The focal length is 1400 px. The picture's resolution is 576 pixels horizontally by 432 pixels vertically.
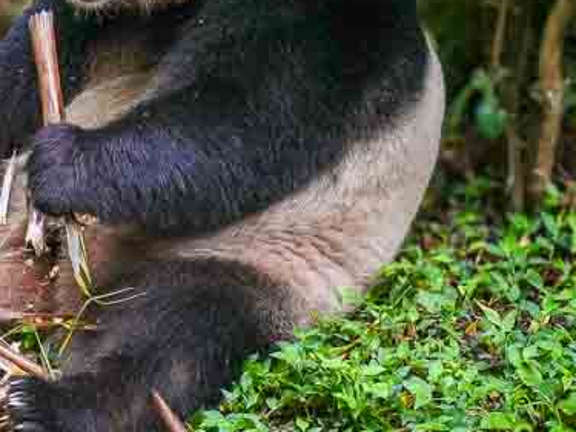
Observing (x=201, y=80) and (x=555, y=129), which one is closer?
(x=201, y=80)

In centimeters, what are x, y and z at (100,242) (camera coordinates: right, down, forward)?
(-55, 8, 410)

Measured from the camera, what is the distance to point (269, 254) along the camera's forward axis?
404 cm

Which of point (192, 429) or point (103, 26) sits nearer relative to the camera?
point (192, 429)

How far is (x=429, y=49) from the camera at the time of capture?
14.2 ft

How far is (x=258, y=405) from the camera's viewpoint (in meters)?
3.76

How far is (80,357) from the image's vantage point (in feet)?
12.5

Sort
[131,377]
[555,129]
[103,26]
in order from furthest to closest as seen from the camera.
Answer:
1. [555,129]
2. [103,26]
3. [131,377]

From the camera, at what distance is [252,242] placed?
13.3ft

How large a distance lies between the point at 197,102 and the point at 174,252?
0.49 m

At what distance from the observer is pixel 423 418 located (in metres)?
3.71

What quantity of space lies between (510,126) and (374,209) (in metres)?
1.09

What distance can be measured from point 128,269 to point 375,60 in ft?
3.04

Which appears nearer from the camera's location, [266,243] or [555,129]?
[266,243]

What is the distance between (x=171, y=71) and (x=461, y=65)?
1876 mm

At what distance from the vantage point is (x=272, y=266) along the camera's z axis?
4019 millimetres

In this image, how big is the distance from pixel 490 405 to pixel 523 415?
86 mm

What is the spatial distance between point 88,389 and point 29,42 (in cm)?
131

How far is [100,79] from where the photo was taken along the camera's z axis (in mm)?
4330

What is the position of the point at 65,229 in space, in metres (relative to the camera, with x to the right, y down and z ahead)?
(-0.64, 0.04, 4.01)

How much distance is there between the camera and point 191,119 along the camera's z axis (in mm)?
3771

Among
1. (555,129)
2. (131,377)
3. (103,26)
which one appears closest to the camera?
(131,377)

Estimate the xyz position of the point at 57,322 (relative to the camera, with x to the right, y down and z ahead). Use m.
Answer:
(-0.66, 0.31, 4.01)
